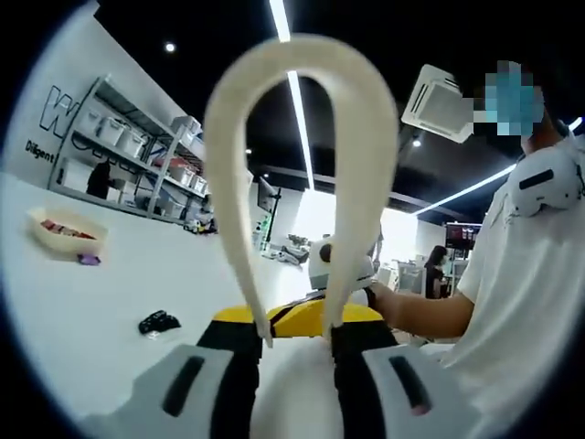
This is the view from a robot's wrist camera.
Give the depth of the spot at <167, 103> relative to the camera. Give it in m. about 2.17 m
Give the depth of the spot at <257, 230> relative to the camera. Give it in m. about 1.33 m
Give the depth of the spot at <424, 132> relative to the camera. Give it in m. about 2.34 m
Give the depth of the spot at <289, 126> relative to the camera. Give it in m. about 3.30 m
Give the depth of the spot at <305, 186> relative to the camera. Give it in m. about 5.32 m
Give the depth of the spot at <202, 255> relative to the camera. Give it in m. about 0.58 m
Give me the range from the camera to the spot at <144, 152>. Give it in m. about 2.12 m
